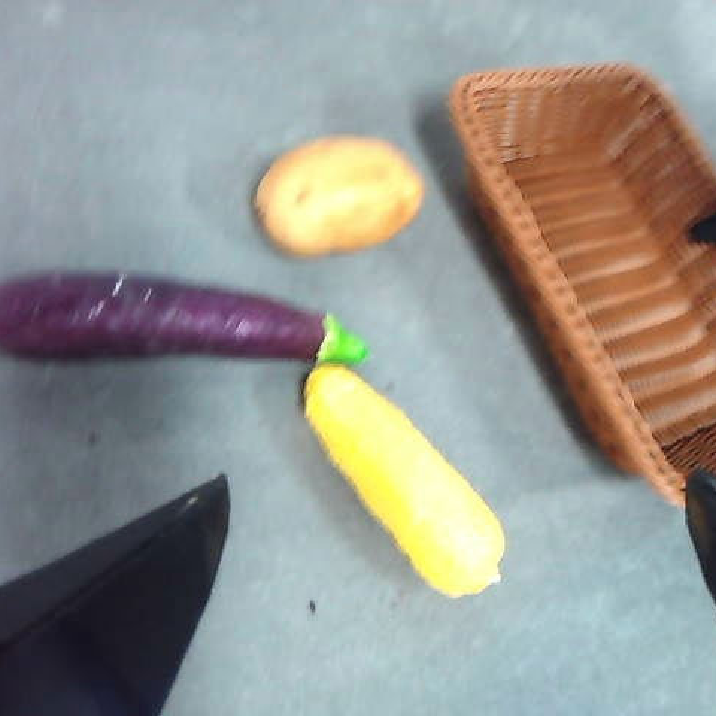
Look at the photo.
Suppose the image were accidentally flipped horizontally. Would the tan potato then show up to the right or left of the purple eggplant? Answer in JSON.
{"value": "left"}

If you scanned the image starting at its left edge, which would you reach last, the tan potato or the purple eggplant? Answer in JSON.
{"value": "the tan potato"}

